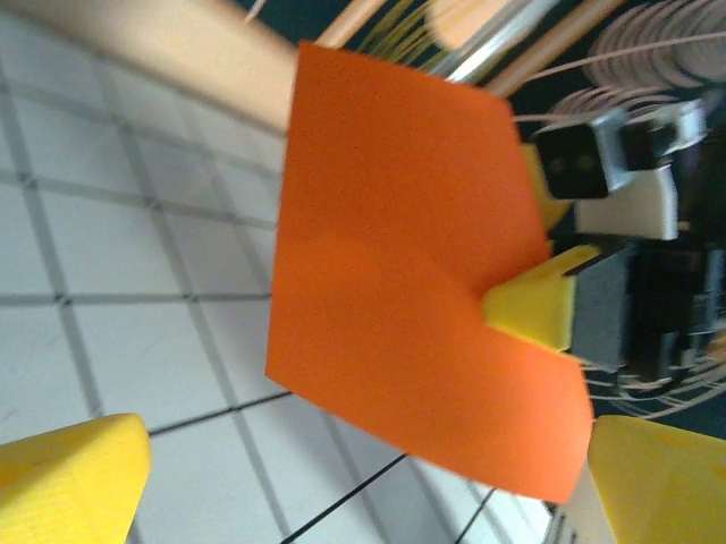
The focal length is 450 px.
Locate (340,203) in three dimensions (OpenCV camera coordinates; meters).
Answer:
(-0.009, -0.031, 0.196)

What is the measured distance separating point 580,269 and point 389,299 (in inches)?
3.32

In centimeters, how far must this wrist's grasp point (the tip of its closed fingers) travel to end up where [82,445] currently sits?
5.2

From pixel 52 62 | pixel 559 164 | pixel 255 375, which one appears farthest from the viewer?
pixel 52 62

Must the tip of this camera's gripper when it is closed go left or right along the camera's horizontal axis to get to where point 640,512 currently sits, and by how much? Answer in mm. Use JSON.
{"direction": "right", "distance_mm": 48}

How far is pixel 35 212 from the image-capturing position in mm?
310

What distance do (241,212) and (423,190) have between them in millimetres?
355

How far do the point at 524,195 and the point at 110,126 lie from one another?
1.299 ft

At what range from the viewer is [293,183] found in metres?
0.196

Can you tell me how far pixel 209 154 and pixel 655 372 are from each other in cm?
48.8

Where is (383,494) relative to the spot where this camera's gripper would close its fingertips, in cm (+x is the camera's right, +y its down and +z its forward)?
(2.0, 17.3, 32.5)

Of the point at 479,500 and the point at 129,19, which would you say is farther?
the point at 479,500

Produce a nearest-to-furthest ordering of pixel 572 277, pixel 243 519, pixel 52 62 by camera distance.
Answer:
pixel 572 277 < pixel 243 519 < pixel 52 62

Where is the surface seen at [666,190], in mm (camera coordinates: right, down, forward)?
(151, -41, 219)

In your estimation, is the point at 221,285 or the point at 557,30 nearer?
the point at 221,285

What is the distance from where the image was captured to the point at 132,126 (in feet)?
1.465

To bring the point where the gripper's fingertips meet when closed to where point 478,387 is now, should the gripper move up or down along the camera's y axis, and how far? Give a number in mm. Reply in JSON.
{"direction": "down", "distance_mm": 20}

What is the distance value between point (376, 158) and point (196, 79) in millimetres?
501

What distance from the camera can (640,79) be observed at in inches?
27.51

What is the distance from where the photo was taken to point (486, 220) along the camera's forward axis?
0.661ft

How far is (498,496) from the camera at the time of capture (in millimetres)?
589

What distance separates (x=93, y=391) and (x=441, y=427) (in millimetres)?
209

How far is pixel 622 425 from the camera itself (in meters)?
0.085

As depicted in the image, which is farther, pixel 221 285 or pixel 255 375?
pixel 221 285

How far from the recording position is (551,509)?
70.3cm

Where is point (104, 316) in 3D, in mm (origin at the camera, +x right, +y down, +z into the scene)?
(-176, 29, 306)

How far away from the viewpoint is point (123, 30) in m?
0.491
